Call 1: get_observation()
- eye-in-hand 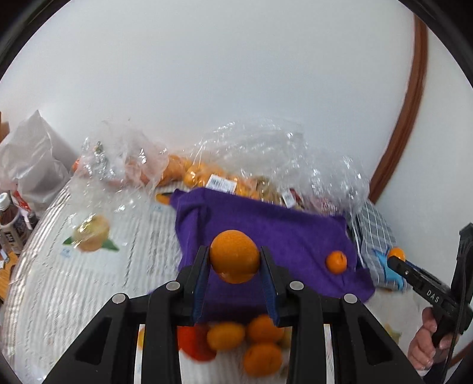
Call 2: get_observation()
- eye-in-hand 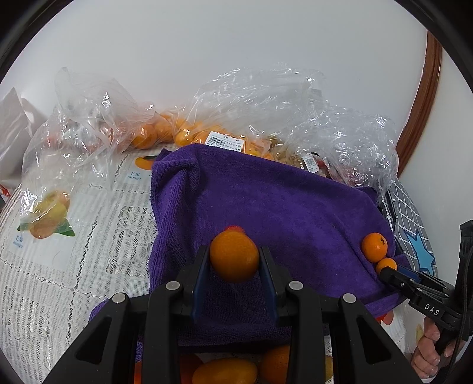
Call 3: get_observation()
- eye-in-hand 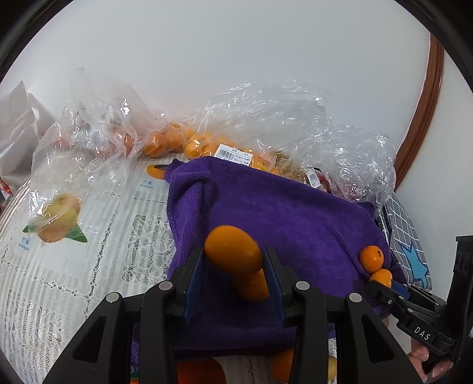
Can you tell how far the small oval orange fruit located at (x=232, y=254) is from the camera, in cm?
10.8
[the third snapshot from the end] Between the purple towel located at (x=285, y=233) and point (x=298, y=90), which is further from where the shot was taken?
point (x=298, y=90)
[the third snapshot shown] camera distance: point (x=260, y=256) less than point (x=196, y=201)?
yes
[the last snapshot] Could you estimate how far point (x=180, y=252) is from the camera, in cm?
12.1
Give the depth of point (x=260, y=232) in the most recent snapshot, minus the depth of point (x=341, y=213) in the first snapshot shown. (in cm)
-22.0
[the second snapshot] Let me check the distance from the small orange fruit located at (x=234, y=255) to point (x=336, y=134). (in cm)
34.9
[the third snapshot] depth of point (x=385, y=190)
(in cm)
30.5
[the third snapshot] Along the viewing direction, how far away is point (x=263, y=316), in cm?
13.0
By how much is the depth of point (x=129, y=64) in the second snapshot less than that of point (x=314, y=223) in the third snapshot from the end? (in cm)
15.1
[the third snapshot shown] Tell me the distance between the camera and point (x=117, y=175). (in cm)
19.4
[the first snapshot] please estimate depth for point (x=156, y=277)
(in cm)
19.0
